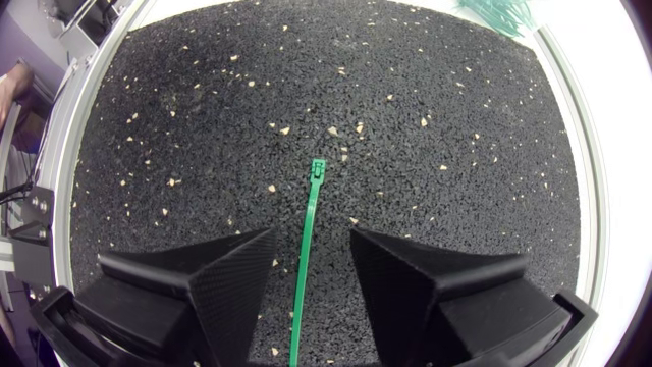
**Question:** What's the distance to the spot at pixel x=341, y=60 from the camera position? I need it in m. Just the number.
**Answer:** 0.169

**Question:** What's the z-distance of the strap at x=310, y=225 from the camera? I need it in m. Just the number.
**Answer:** 0.138

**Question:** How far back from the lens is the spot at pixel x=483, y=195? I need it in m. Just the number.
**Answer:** 0.143

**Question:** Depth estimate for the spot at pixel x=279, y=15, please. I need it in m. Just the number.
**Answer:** 0.184

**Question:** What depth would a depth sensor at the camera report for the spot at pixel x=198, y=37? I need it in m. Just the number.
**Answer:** 0.180

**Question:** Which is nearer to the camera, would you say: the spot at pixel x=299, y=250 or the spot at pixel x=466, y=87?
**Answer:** spot at pixel x=299, y=250

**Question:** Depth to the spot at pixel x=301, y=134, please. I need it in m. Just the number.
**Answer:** 0.153

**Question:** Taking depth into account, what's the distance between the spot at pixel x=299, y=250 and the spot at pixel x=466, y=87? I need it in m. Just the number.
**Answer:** 0.193

